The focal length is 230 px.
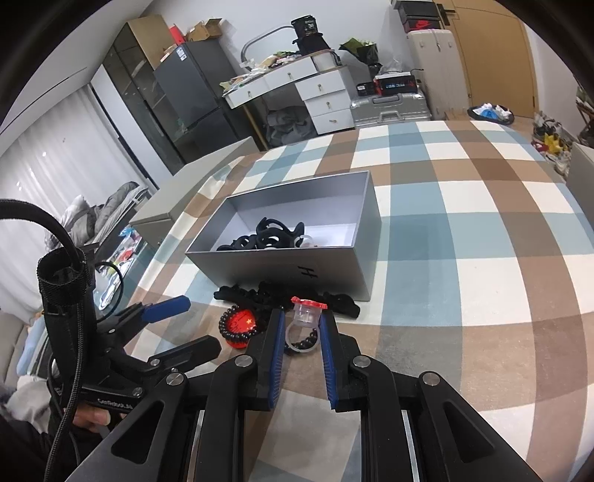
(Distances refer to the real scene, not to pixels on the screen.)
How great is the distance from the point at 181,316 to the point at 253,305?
0.136m

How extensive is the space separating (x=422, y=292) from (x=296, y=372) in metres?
0.119

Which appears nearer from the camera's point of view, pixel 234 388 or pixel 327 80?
pixel 234 388

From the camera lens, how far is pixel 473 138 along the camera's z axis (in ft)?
0.916

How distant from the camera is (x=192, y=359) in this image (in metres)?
0.129

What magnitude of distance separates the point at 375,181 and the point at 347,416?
0.278 metres

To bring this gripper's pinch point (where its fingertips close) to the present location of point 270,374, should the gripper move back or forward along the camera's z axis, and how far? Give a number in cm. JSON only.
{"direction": "back", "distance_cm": 5.5}

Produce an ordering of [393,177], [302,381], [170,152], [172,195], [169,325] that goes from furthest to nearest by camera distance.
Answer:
[170,152]
[172,195]
[393,177]
[169,325]
[302,381]

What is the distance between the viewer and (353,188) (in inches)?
8.37

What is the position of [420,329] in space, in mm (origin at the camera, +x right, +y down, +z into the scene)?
(86, 53, 147)

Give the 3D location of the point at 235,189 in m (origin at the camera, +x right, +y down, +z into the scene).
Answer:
(-0.150, -0.151, 0.472)

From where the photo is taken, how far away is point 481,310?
0.132 meters

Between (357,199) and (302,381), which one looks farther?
(357,199)

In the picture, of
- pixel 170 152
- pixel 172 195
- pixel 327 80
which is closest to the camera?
pixel 172 195

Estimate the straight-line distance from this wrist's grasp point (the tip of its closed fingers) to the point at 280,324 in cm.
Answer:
2.8

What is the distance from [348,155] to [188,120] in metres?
2.134

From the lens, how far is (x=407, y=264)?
7.46 inches

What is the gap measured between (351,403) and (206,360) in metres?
0.116

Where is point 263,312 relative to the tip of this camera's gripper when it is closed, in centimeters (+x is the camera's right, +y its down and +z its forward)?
(-3.5, 1.0, 5.8)

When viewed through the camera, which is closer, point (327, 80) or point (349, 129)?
point (327, 80)

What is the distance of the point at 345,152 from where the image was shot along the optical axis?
391 mm

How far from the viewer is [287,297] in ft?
0.623

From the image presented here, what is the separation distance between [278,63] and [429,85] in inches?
42.42

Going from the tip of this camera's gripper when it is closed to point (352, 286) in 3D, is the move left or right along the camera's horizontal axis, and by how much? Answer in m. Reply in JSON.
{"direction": "right", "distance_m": 0.036}

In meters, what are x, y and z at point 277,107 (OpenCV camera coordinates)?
(-0.259, -1.465, 1.877)

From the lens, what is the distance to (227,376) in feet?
0.222

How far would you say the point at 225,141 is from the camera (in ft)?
6.097
